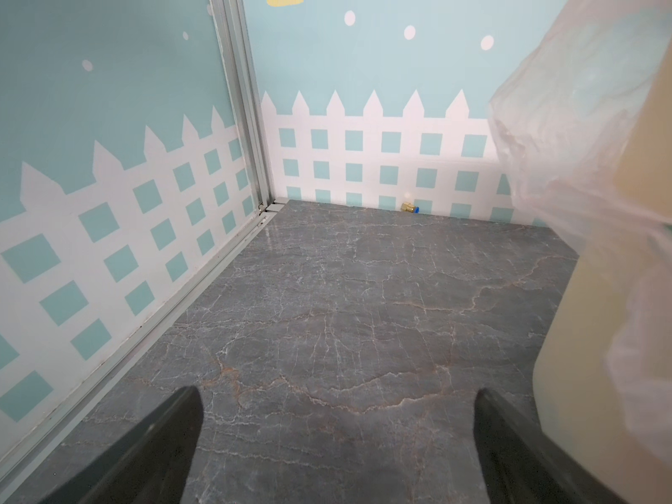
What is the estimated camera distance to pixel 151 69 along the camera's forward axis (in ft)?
1.03

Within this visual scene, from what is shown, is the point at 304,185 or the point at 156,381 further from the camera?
the point at 304,185

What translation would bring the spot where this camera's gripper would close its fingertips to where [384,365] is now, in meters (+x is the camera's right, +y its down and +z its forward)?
(0.042, 0.042, 0.146)

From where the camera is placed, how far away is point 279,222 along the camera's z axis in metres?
0.44

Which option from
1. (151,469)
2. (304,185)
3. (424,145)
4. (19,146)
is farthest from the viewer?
(304,185)

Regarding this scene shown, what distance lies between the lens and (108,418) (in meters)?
0.22

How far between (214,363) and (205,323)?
5.1 centimetres

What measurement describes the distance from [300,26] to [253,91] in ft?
0.38

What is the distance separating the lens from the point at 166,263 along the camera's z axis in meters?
0.37

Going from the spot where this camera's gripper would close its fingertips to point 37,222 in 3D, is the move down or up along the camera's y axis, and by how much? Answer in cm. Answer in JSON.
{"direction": "up", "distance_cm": 7.2}

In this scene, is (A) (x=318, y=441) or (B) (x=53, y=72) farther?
(B) (x=53, y=72)

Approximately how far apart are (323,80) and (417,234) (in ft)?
0.85

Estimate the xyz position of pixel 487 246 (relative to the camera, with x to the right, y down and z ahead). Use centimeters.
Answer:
(19.8, -0.7, 36.9)

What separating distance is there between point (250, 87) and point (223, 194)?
0.17 meters

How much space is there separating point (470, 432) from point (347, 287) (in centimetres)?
16.4

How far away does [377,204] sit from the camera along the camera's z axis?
49.7cm

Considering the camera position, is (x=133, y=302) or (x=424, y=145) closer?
(x=133, y=302)

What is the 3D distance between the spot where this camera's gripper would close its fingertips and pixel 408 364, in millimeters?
164

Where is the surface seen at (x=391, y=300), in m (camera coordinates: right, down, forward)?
(0.059, 0.048, 0.301)

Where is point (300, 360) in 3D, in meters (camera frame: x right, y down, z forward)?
(-0.032, 0.089, 0.250)

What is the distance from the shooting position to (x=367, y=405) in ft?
0.71

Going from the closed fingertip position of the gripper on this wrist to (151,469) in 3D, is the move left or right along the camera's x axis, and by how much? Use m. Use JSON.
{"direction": "left", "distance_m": 0.049}

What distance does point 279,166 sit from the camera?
517 millimetres

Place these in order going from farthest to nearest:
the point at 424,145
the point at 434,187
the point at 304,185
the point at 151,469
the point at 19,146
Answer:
the point at 304,185, the point at 434,187, the point at 424,145, the point at 19,146, the point at 151,469

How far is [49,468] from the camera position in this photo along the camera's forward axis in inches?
7.65

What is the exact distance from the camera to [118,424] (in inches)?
8.46

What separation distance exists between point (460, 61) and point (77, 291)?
50.3 cm
